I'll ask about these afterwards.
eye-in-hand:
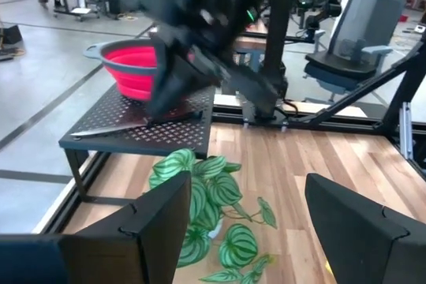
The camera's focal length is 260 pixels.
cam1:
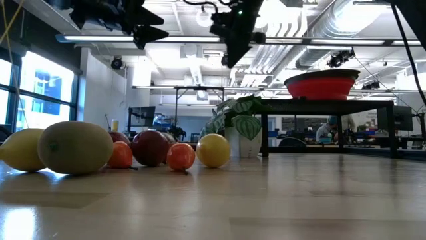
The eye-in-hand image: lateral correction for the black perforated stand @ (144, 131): left
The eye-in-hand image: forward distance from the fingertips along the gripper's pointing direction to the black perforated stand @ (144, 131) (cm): 30.5
